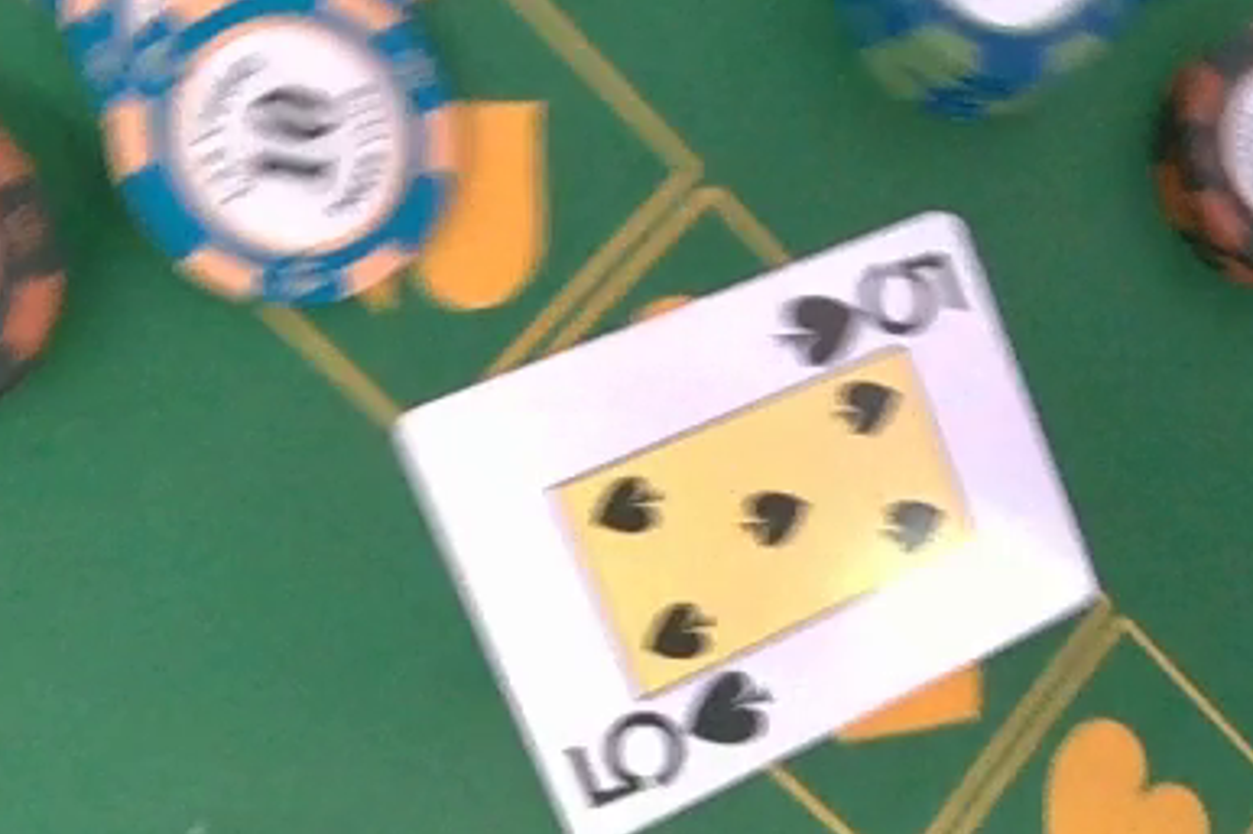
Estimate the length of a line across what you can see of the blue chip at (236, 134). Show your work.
Real size ≈ 4.1 cm
Edges: (105, 134), (452, 134)
Apparent size = 452 − 105 = 347 px
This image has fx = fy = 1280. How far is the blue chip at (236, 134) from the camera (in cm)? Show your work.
Distance from the camera = focal length × real size ÷ apparent size = 1280 × 4.1 ÷ 347 = 15.1 cm
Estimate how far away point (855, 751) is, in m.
0.183
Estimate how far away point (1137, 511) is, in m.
0.198
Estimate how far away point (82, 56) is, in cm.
15.4
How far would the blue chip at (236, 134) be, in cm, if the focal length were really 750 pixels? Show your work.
Distance from the camera = focal length × real size ÷ apparent size = 750 × 4.1 ÷ 347 = 8.9 cm
